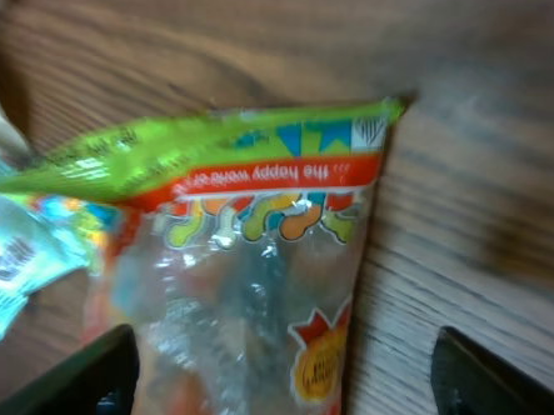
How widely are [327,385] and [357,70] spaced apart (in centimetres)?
9.0

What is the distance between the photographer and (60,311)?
0.235 meters

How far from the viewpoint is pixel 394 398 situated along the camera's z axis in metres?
0.136

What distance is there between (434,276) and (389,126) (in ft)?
0.149

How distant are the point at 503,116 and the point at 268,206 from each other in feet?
0.205

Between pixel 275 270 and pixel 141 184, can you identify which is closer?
pixel 275 270

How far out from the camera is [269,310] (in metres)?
0.108

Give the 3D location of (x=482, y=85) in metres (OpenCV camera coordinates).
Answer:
(0.051, -0.030, 0.098)

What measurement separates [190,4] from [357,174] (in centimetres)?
8.3

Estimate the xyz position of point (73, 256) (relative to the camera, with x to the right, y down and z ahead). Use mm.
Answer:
(-90, 22, 179)

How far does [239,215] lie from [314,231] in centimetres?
2.0

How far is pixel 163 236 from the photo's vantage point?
4.64 inches

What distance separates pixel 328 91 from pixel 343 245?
0.149ft

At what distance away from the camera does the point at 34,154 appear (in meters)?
0.204

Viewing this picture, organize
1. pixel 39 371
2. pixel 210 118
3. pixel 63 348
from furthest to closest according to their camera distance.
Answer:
pixel 39 371, pixel 63 348, pixel 210 118

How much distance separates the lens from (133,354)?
0.094 meters

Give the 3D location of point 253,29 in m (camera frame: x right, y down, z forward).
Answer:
(-0.007, -0.056, 0.125)

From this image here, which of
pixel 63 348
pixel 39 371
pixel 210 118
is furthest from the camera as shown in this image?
pixel 39 371

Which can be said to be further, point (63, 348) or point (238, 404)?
point (63, 348)

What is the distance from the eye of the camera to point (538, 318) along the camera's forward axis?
0.107 meters

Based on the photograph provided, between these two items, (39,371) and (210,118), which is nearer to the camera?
(210,118)

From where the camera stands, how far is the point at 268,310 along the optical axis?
0.355 ft

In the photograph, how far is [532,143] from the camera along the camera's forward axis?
96mm
